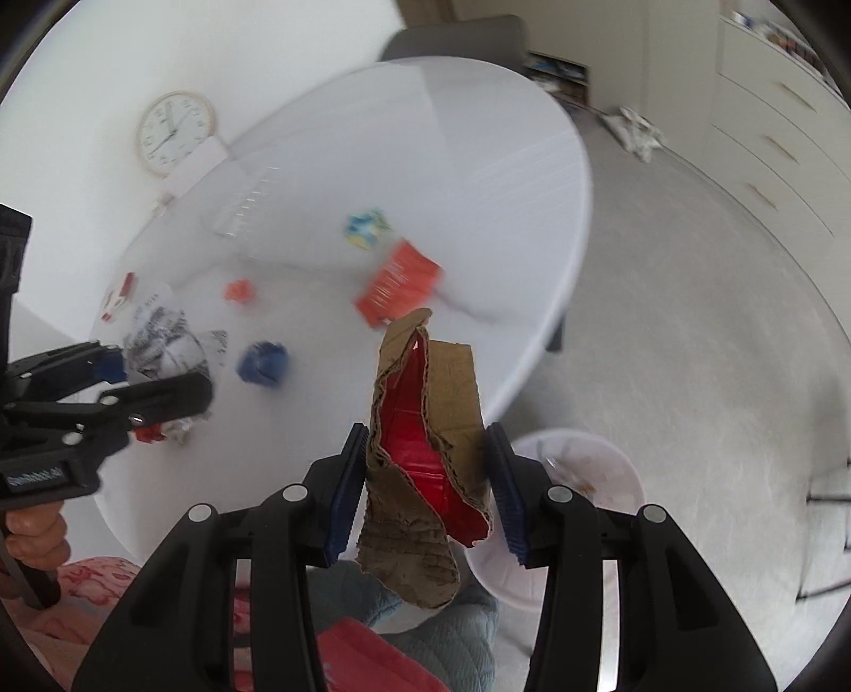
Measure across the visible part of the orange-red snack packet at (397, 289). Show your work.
True size ≈ 6.8 cm
Endpoints: (371, 326), (423, 256)
Size in the image = √((423 - 371)² + (326 - 256)²) = 87 px
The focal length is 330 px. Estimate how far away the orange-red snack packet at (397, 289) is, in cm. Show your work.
Depth = focal length · true size / size in the image = 330 · 6.8 / 87 = 25.8 cm
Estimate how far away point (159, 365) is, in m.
0.127
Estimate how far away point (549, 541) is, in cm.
6.1
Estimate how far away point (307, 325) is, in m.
0.288
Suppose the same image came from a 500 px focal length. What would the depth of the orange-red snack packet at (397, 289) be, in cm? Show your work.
Depth = focal length · true size / size in the image = 500 · 6.8 / 87 = 39.1 cm
